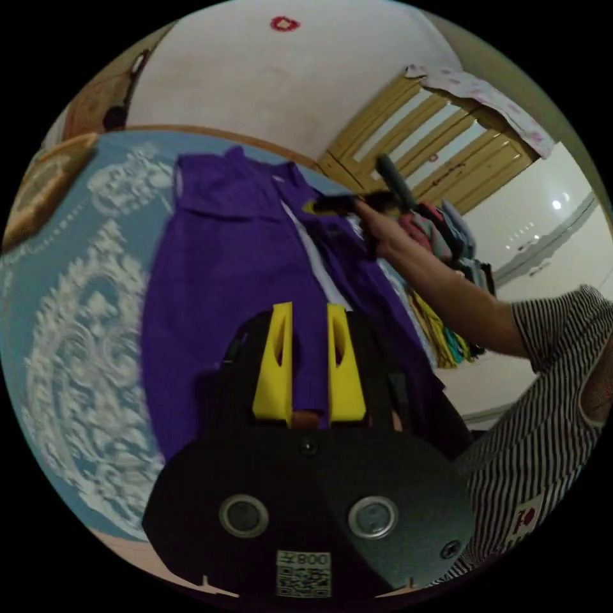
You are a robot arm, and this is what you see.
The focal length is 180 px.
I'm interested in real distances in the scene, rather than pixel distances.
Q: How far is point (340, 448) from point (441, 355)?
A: 0.734 metres
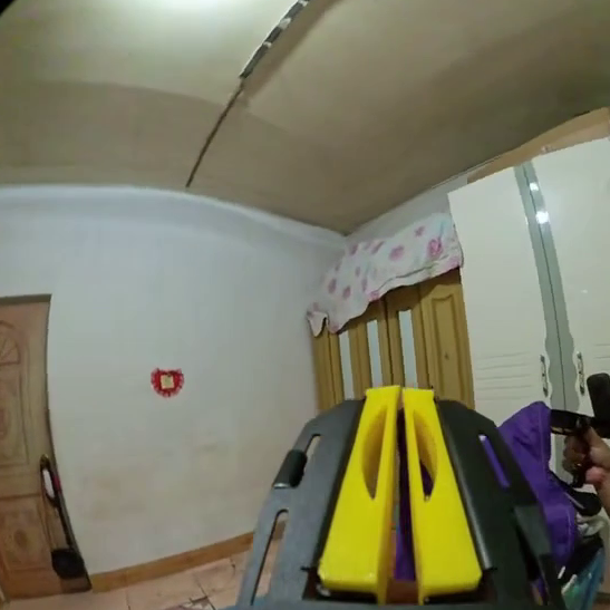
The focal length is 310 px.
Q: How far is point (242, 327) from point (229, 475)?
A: 1.511 metres
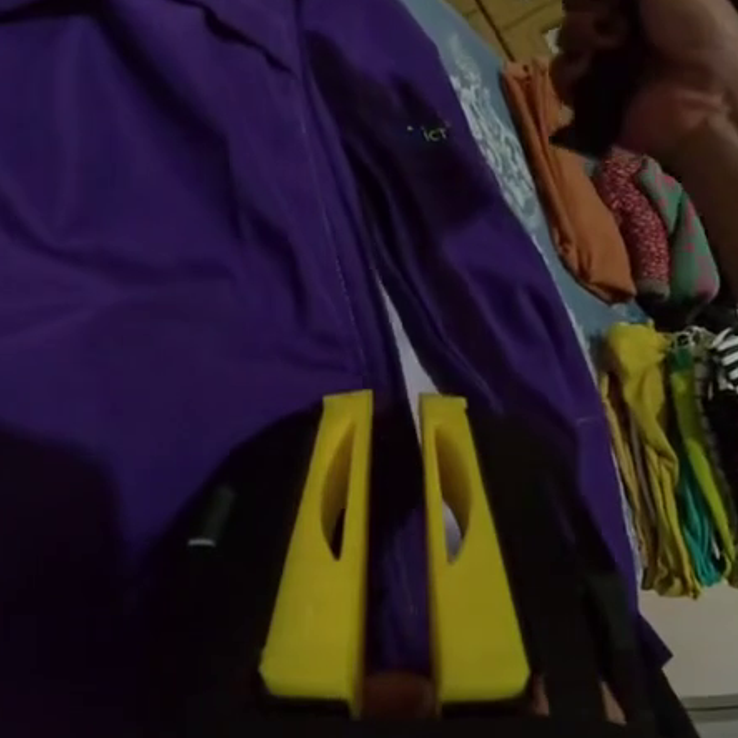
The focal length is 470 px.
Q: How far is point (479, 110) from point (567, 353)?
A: 0.380 metres
